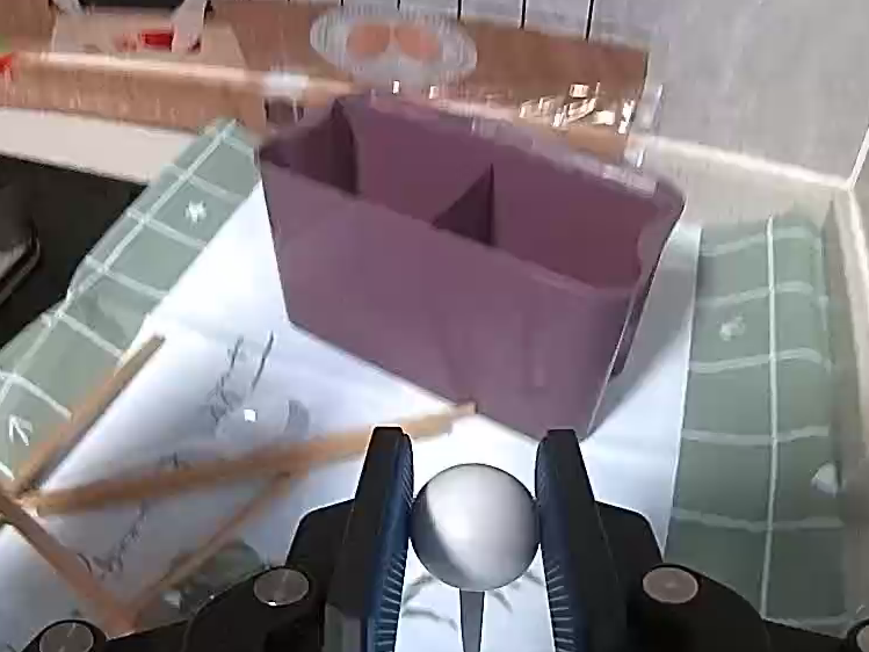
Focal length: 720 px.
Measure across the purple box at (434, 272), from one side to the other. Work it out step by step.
True size ≈ 13.3 cm
Edge pixels: (396, 374), (491, 123)
Size in pixels = sqrt((491 - 396)^2 + (374 - 123)^2) = 268 px
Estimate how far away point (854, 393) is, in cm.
30.8
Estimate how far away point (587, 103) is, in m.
0.44
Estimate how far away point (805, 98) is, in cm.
39.5
